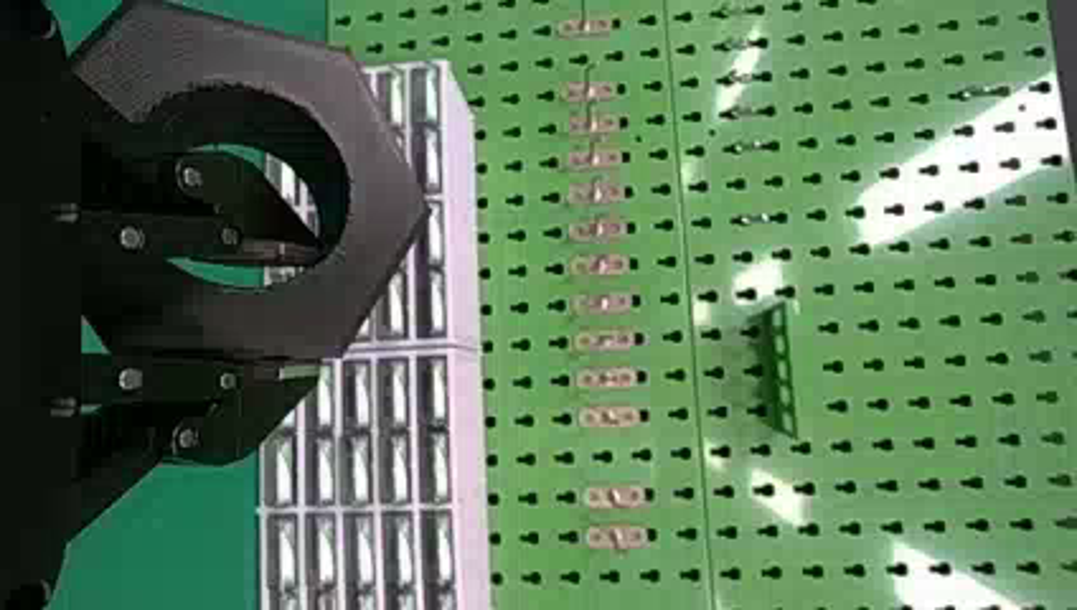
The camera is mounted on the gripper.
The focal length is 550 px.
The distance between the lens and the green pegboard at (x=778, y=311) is 26 inches.
